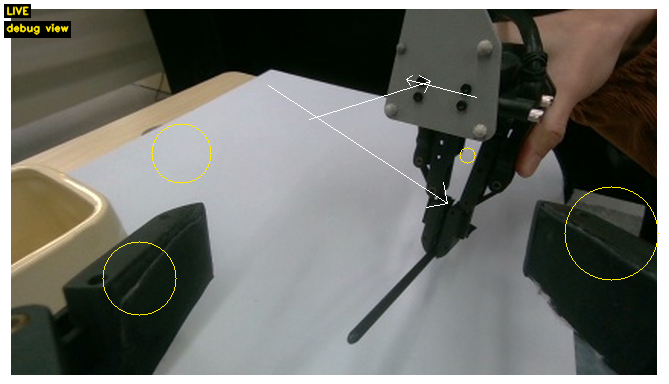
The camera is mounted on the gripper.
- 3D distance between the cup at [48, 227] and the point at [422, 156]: 24.4 cm
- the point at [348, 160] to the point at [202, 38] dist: 119.5 cm
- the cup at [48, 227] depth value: 20.6 cm
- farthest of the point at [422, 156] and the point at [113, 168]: the point at [113, 168]
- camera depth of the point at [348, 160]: 40.1 cm
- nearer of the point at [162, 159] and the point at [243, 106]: the point at [162, 159]
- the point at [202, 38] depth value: 130.2 cm
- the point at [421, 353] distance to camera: 22.6 cm
